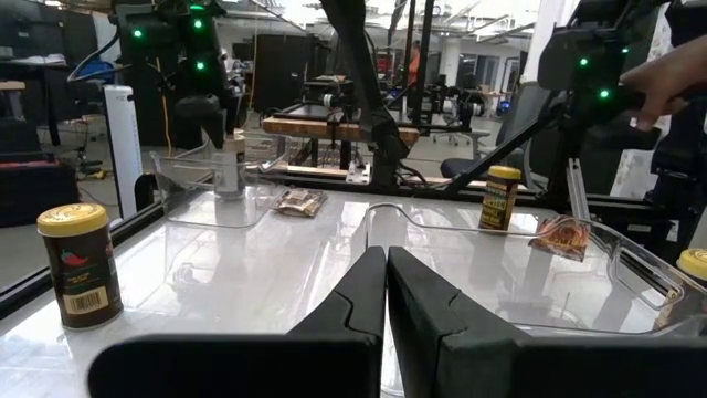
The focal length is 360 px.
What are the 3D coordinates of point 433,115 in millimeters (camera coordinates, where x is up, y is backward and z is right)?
(526, -2176, 473)

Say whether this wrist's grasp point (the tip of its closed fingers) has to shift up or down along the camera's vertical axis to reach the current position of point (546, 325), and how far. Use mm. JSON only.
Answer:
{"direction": "down", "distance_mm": 113}

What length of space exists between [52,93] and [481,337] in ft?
15.43

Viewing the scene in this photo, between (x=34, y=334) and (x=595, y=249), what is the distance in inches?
28.20

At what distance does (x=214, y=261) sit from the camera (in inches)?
17.95

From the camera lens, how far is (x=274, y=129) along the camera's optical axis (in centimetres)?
173.4

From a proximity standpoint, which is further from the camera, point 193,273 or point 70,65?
point 70,65

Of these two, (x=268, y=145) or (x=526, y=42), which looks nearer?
(x=268, y=145)

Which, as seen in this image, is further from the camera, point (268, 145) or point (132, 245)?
point (268, 145)

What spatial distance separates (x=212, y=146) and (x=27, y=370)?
383 mm

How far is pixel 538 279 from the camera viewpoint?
0.47m

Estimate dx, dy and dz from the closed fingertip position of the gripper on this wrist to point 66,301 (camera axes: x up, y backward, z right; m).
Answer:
(-0.069, -0.205, -0.267)

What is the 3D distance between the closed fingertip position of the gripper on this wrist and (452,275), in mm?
380

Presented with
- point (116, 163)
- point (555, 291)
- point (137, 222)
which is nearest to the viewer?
point (555, 291)

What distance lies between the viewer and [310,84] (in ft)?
9.59

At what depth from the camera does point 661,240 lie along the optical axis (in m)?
0.73

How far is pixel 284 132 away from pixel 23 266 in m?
1.59

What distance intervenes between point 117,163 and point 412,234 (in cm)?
228.3

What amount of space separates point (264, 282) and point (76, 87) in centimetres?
438.9

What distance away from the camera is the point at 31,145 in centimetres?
261.1

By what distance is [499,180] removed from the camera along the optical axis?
0.57m

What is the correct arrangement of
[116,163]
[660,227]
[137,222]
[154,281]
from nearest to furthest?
[154,281], [137,222], [660,227], [116,163]

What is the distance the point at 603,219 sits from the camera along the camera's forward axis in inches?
28.84

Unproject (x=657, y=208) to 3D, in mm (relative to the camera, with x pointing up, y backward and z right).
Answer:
(-13, -733, 625)

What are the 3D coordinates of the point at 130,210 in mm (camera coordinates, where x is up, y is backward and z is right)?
(-56, -2330, -1474)

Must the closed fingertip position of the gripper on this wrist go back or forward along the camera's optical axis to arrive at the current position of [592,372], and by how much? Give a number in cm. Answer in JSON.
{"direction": "back", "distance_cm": 7.4}

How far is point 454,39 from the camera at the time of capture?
3831 mm
